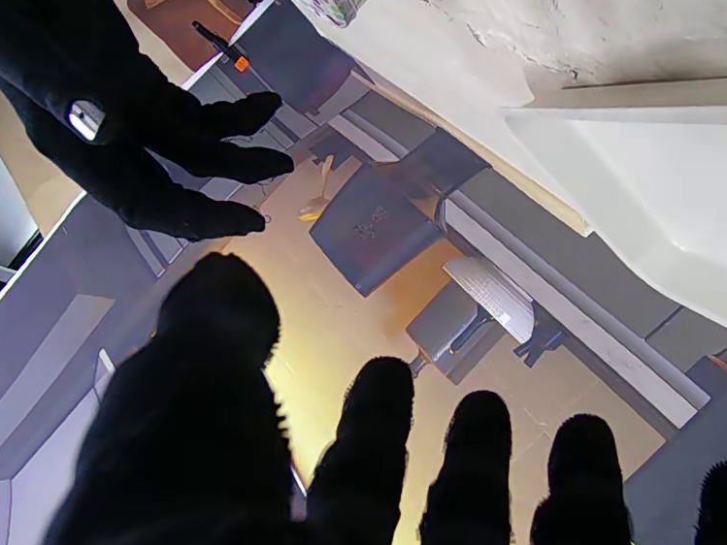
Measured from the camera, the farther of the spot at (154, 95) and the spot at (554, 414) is the spot at (554, 414).
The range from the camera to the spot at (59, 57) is 26.5 centimeters.
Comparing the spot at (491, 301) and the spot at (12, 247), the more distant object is the spot at (12, 247).
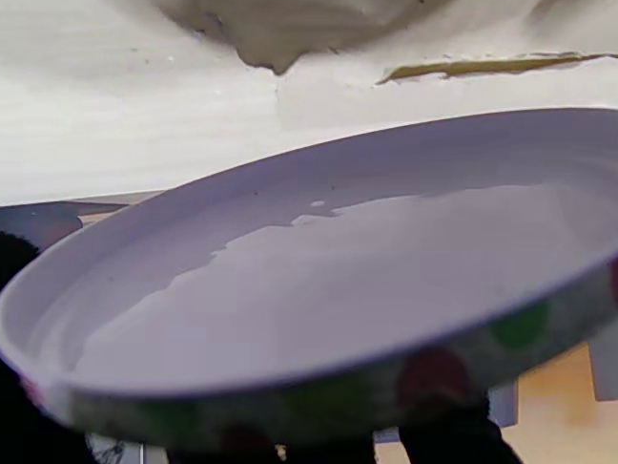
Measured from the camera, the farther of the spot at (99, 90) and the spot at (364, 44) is the spot at (99, 90).
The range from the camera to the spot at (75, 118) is 25.3 centimeters.
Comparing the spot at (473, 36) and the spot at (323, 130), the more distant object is the spot at (323, 130).
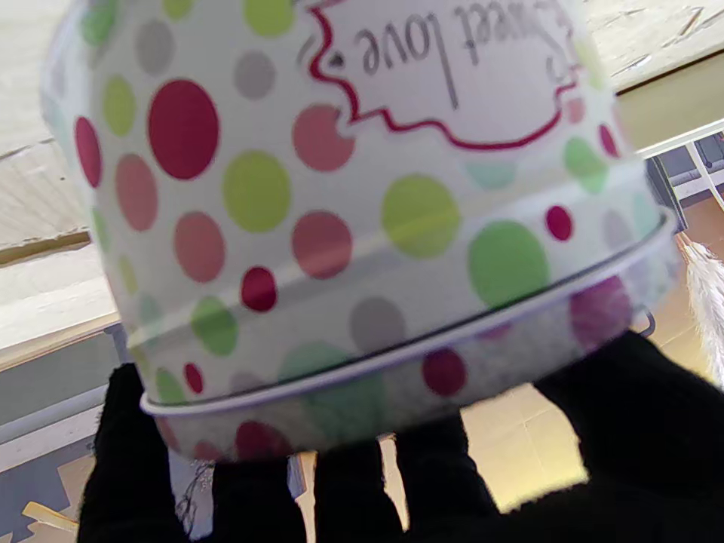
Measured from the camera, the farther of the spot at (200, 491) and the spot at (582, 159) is the spot at (200, 491).
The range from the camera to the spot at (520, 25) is 6.4 centimeters.
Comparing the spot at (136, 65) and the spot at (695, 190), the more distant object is the spot at (695, 190).
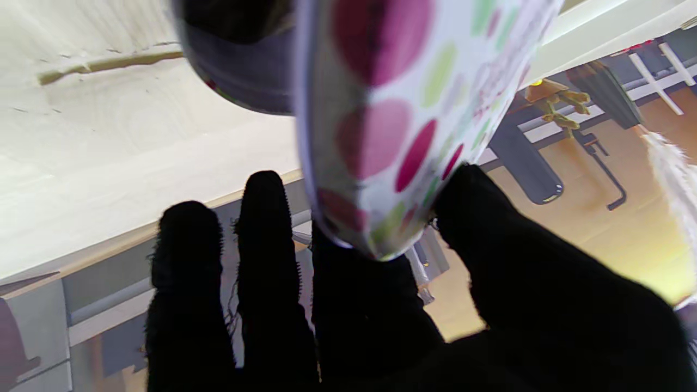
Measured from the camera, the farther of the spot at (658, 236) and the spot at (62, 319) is the spot at (658, 236).
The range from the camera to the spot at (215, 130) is 26.4 centimeters.
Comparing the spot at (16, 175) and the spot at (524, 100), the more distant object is the spot at (524, 100).
